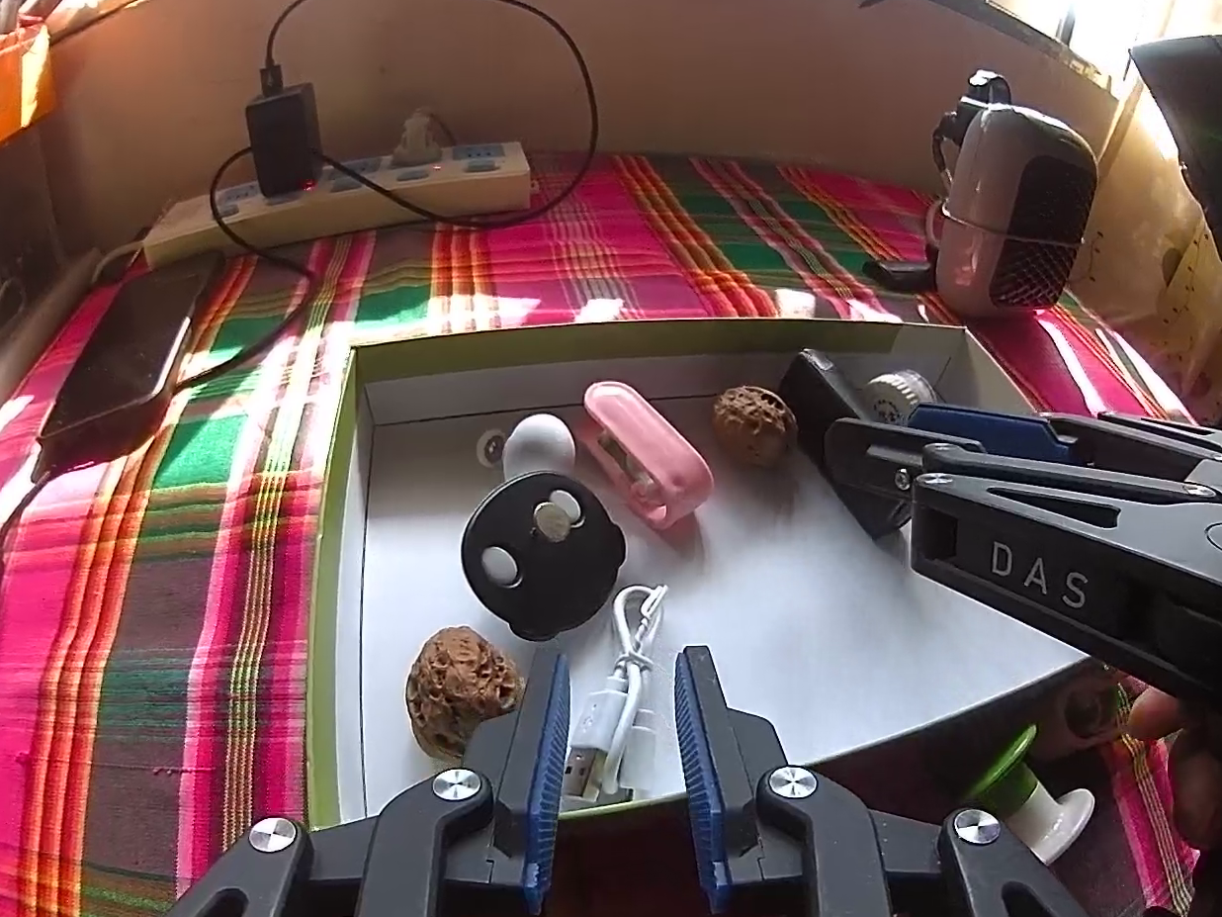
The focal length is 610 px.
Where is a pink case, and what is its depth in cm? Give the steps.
Position in the image: (647, 453)
Opposite edges: (587, 389), (692, 513)
Span in the image = sqrt((692 - 587)^2 + (513 - 389)^2) = 162 px
Physical span: about 4.9 cm
Distance = focal length * physical span / span in the image = 610 * 4.9 / 162 = 18.5 cm
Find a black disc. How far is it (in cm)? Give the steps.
Position in the image: (543, 562)
Opposite edges: (486, 498), (598, 609)
Span in the image = sqrt((598 - 486)^2 + (609 - 498)^2) = 158 px
Physical span: about 4.1 cm
Distance = focal length * physical span / span in the image = 610 * 4.1 / 158 = 15.8 cm
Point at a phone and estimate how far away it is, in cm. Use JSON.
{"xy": [126, 364], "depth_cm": 20.6}
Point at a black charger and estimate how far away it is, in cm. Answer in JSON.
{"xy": [284, 137], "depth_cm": 27.6}
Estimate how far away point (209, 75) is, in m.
0.285
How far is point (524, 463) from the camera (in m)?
0.170
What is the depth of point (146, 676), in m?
0.135
